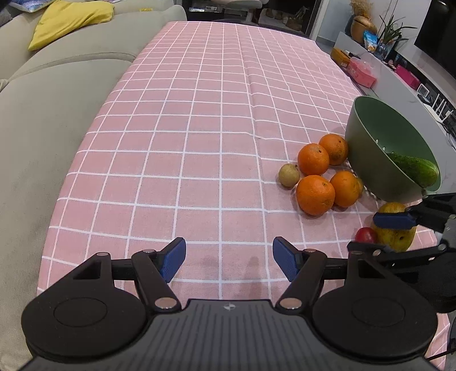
A gripper closing on the yellow fruit at column 288, row 174 needs an opening of about 2.5 centimeters.
When the yellow fruit at column 288, row 174 and the green perforated bowl are compared by distance to the camera, the closer is the yellow fruit.
The small red tomato appears at a camera distance of 21.3 centimeters.
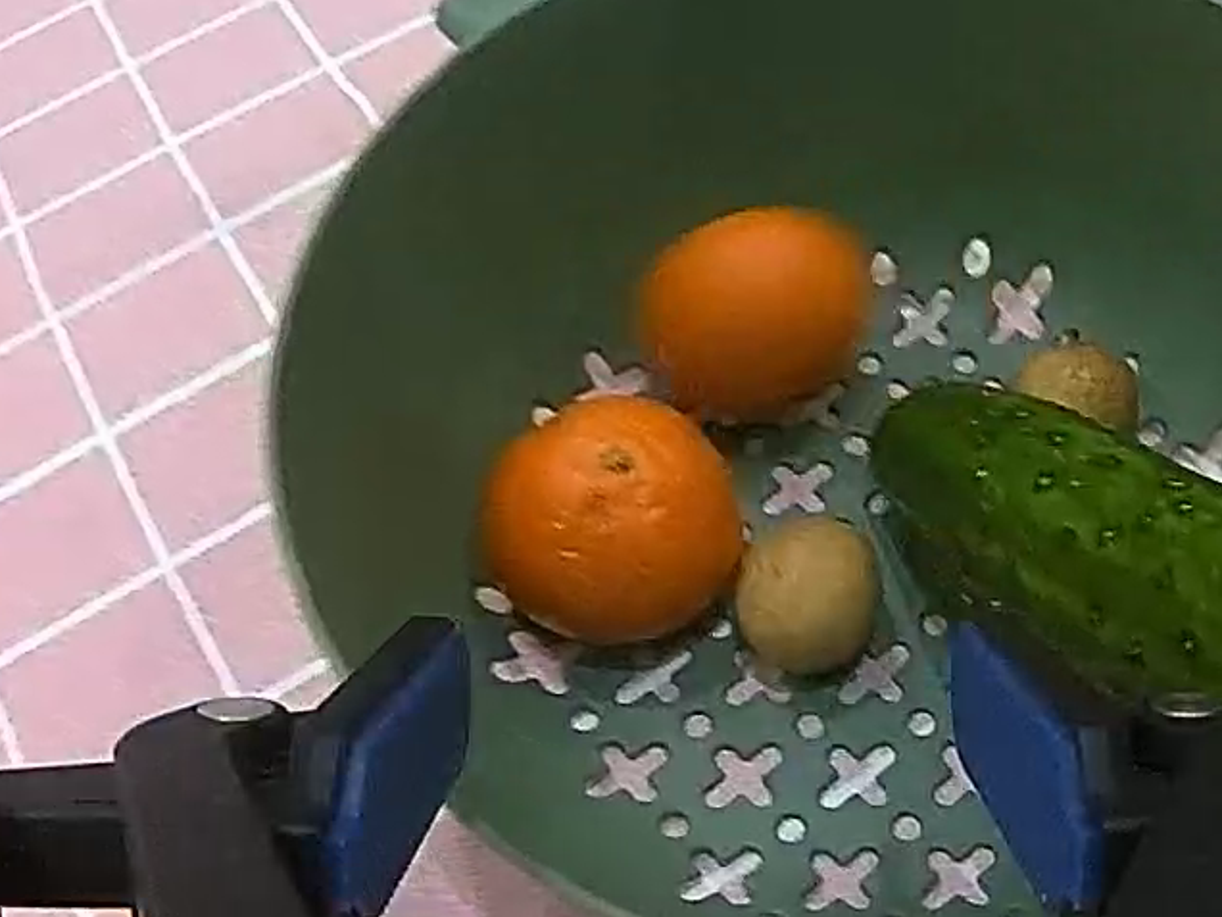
When the yellow fruit at column 802, row 596 and the green colander are compared by distance to the camera, the closer is the yellow fruit.
The cucumber appears at a camera distance of 20.8 centimeters.
